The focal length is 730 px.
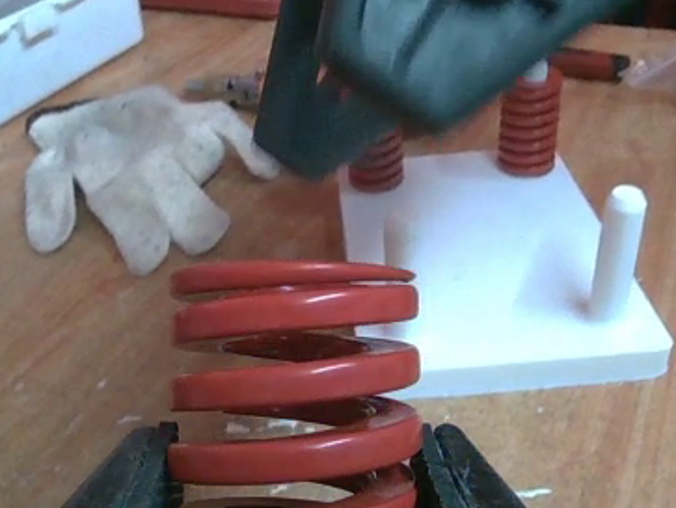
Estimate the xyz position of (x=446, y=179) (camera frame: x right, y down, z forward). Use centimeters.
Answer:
(5.7, -4.0, 38.7)

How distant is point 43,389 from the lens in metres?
0.306

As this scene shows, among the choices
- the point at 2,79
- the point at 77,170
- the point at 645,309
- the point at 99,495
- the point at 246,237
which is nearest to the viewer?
the point at 99,495

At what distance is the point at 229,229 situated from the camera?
39.0 centimetres

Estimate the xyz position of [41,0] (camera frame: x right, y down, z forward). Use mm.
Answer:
(-217, -185, 506)

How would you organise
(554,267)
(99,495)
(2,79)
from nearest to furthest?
(99,495), (554,267), (2,79)

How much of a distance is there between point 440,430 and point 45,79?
52.3 cm

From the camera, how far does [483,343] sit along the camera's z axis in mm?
290

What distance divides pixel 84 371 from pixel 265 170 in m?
0.163

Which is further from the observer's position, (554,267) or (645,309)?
(554,267)

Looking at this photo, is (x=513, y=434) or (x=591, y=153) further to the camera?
(x=591, y=153)

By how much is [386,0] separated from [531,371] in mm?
241

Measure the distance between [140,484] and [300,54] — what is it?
0.087 metres

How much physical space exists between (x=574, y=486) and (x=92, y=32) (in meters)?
0.484

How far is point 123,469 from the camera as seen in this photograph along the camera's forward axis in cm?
7.7

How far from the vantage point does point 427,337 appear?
0.295m

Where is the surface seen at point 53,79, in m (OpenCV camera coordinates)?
(-0.220, -0.135, 0.539)

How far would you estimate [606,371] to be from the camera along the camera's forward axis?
28.8cm

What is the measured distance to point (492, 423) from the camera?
28.0 cm

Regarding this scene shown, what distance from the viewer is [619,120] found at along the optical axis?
0.454m

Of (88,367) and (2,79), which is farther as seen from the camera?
(2,79)

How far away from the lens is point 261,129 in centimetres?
13.5

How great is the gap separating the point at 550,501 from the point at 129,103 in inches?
13.07
